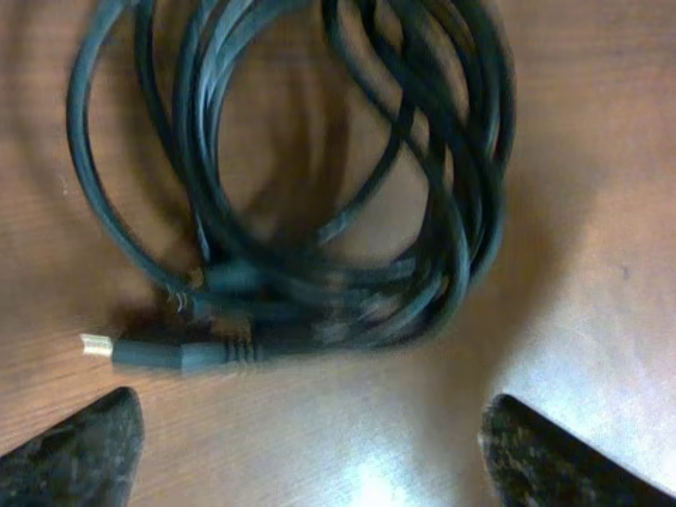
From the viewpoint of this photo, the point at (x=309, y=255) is 18 centimeters away.
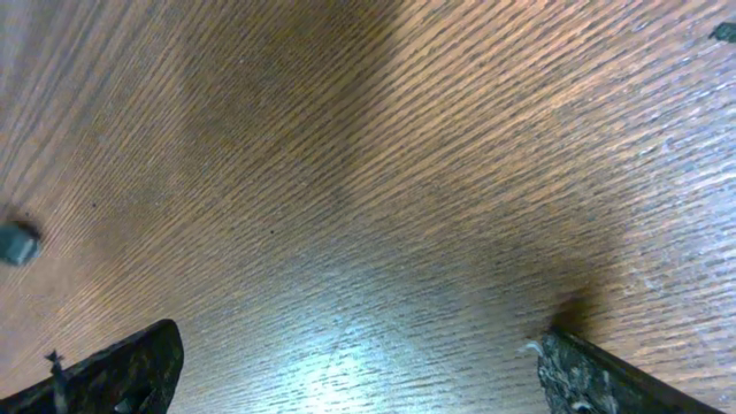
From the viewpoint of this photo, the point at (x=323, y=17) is 10 centimeters away.
